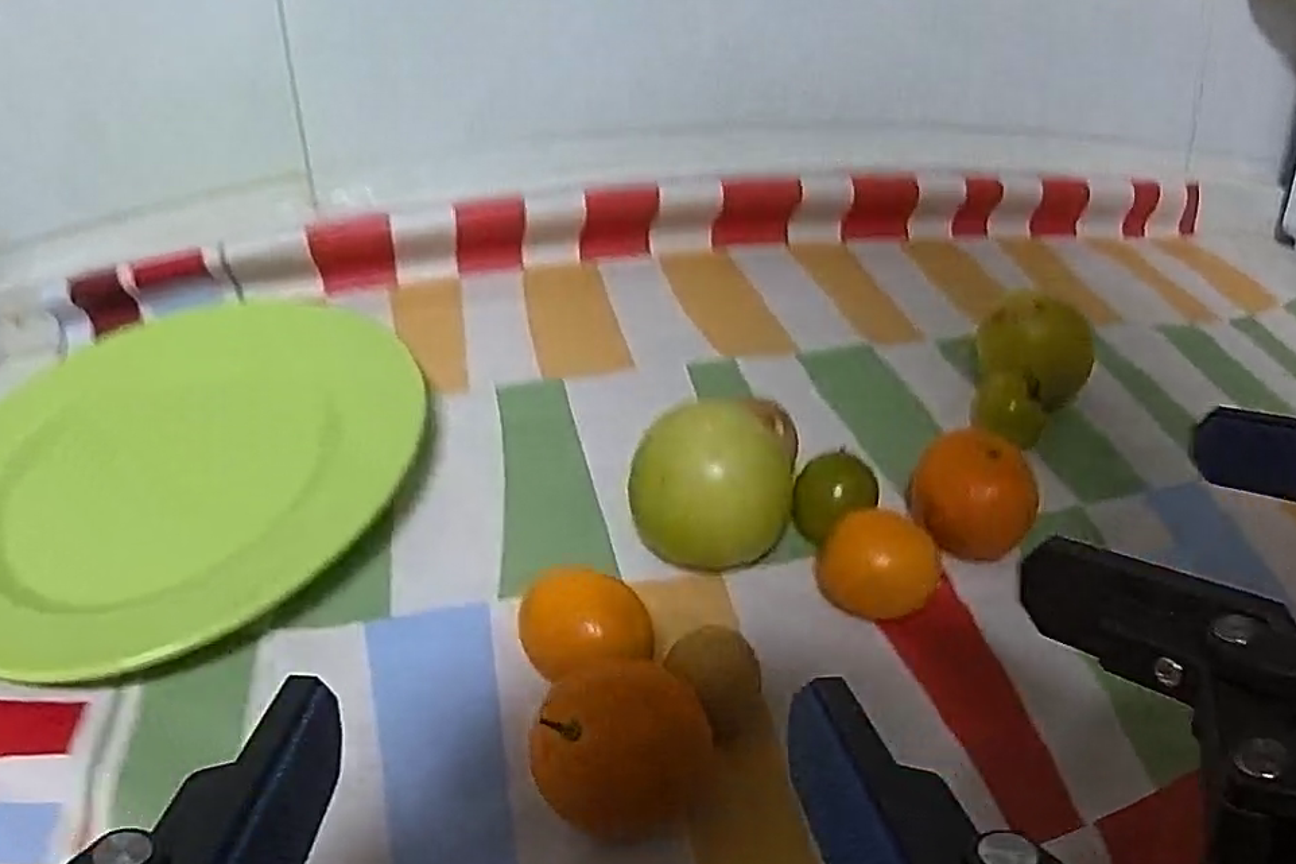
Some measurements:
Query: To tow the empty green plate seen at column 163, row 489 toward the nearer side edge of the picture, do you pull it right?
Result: no
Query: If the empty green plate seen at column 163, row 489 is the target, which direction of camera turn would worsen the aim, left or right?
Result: right
